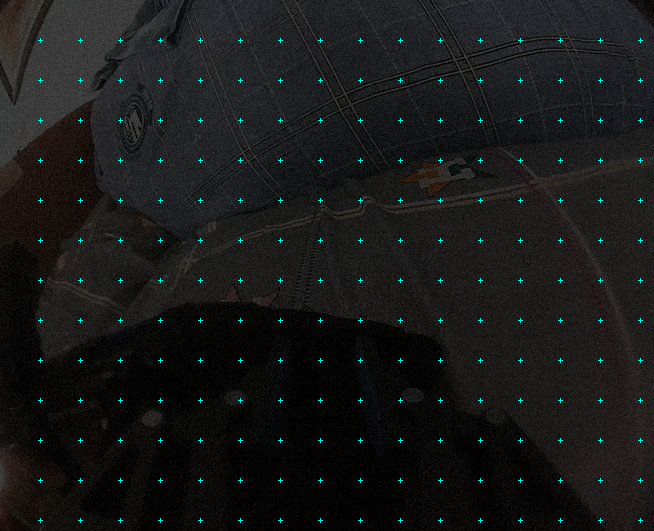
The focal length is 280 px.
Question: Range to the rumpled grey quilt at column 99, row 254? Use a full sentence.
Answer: The rumpled grey quilt at column 99, row 254 is at a depth of 43.9 cm.

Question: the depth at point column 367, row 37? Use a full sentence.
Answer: In camera coordinates, point column 367, row 37 has a depth of 25.5 cm.

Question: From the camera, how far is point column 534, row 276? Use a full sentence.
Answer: In camera coordinates, point column 534, row 276 has a depth of 13.2 cm.

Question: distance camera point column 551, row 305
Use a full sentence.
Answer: From the lens, point column 551, row 305 is about 11.5 cm away.

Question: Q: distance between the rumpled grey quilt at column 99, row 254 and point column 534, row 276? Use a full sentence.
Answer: Measured point to point, the rumpled grey quilt at column 99, row 254 and point column 534, row 276 are 66.3 cm apart.

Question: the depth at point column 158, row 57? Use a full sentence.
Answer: In this image, the depth of point column 158, row 57 is roughly 33.6 cm.

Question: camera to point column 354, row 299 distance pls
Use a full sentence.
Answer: The range from the camera to point column 354, row 299 is 18.5 cm.

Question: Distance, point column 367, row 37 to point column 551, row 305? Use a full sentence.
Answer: Measured point to point, point column 367, row 37 and point column 551, row 305 are 33.5 cm apart.

